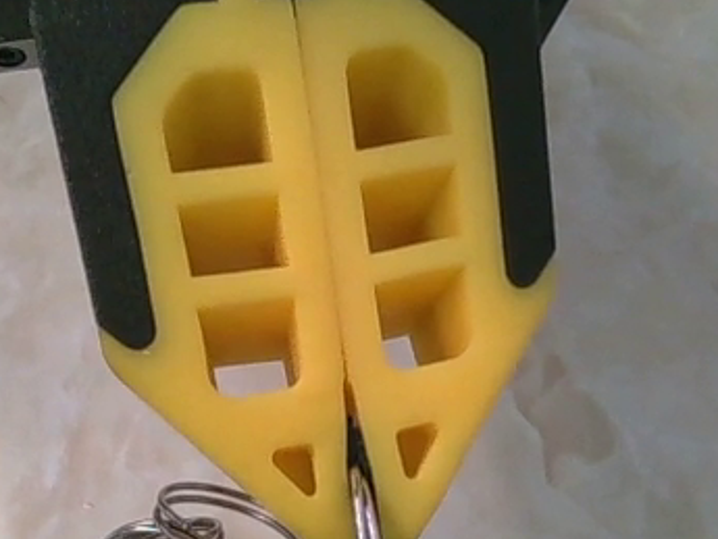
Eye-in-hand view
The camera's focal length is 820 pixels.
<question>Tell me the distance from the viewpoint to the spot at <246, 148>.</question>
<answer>9.6 cm from the camera.</answer>
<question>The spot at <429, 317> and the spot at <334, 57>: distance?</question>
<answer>It's about 3.3 cm.</answer>
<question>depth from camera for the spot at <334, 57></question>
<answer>I'd estimate 8.7 cm.</answer>
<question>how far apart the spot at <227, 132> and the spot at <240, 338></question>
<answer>Looks like 2.3 cm.</answer>
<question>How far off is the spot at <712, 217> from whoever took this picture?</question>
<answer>The depth is 31.2 cm.</answer>
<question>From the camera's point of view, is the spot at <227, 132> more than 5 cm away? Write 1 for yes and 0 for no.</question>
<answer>1</answer>
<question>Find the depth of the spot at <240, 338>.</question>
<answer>Somewhere near 9.4 cm.</answer>
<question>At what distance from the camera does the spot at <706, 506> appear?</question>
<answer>Looks like 25.0 cm.</answer>
